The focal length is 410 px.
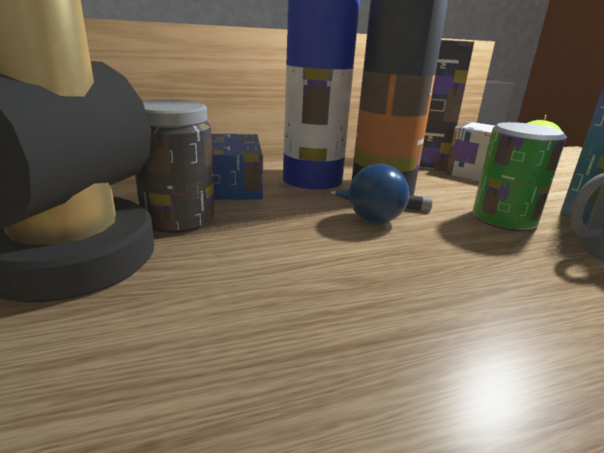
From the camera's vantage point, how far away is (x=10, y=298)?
11.94 inches

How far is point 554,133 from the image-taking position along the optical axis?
0.436m

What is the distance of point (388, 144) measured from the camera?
507 mm

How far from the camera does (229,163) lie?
1.620 ft

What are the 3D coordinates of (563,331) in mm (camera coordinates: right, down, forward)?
(196, 79, 309)

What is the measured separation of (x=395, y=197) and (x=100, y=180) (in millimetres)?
280

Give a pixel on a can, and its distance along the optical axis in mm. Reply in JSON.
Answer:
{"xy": [517, 175], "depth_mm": 443}

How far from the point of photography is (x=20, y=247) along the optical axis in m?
0.312

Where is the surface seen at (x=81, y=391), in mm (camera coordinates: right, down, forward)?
(-127, 95, 236)

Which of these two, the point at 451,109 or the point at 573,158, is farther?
the point at 573,158

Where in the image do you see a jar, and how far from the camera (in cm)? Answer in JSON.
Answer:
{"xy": [177, 167], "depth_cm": 39.0}

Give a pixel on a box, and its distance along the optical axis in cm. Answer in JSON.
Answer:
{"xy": [237, 166], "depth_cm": 49.7}

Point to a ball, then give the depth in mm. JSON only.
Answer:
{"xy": [379, 193], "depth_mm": 430}

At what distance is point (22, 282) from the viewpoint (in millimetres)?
297

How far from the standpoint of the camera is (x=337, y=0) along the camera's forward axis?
468mm

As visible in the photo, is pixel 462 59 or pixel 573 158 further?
pixel 573 158

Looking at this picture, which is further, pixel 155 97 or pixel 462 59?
pixel 155 97

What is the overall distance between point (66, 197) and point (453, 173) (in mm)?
543

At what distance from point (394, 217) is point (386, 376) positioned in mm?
221

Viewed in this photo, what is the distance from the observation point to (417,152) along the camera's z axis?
1.719ft

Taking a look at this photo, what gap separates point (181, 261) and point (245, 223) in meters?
0.099
